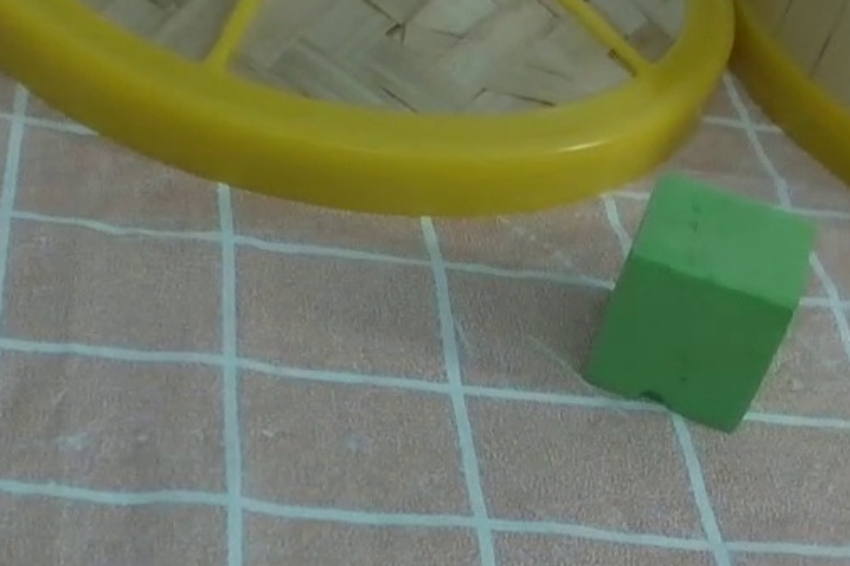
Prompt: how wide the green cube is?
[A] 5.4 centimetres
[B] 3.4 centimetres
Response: B

